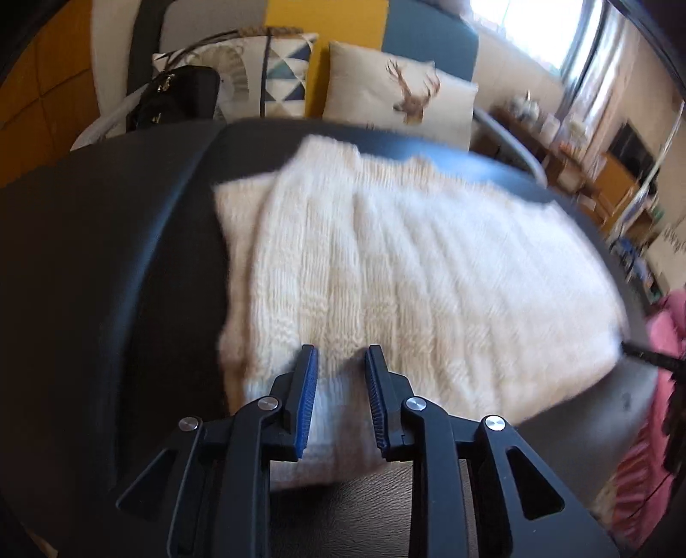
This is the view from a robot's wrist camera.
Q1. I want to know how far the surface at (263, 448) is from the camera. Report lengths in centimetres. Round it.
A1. It's 6cm away.

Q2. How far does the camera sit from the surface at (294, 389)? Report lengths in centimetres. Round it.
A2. Its depth is about 8cm.

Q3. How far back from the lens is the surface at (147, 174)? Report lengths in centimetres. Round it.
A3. The depth is 21cm.

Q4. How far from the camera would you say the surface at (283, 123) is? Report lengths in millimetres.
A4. It's about 298mm away.

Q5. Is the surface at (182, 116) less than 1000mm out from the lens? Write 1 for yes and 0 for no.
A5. 1

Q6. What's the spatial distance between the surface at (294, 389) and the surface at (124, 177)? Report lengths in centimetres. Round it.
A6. Straight line: 30cm.

